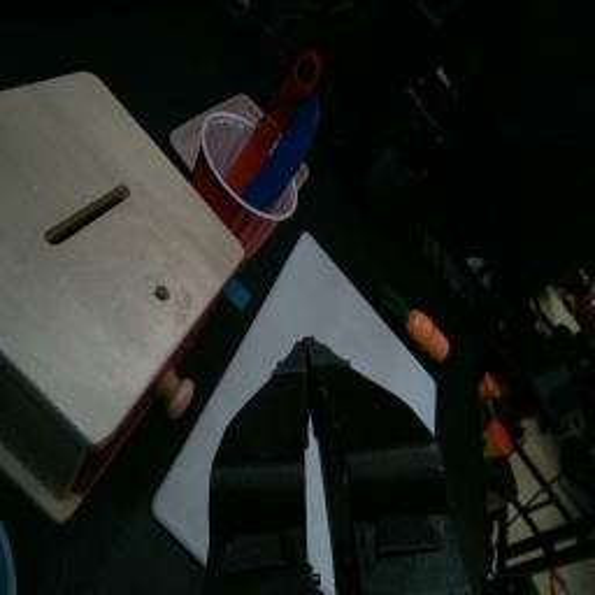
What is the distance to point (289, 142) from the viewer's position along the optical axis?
33.7 cm

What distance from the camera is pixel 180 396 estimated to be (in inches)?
9.81

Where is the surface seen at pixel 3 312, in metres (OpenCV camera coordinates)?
(-0.140, 0.004, 0.172)

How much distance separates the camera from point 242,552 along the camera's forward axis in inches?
2.73

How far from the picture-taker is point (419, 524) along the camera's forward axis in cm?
7.1

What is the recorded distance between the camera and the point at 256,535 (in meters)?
0.070

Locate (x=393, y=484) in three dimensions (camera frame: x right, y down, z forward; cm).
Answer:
(1.9, 2.7, 7.2)

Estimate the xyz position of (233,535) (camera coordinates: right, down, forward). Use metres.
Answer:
(-0.013, 0.034, 0.070)

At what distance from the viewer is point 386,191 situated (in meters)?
0.712

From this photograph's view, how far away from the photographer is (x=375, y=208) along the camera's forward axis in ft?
2.348

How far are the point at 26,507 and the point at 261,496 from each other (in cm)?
25.1

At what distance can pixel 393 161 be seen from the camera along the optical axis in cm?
70.5

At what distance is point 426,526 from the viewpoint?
7.1 cm
